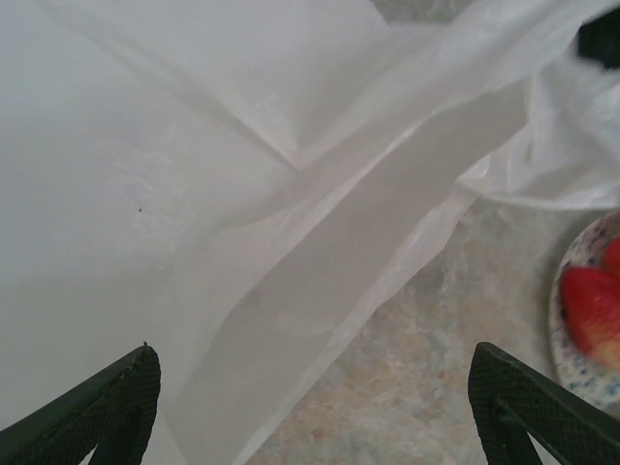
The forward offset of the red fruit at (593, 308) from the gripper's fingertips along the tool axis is twelve centimetres.
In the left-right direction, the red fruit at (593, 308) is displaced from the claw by eighteen centimetres right.
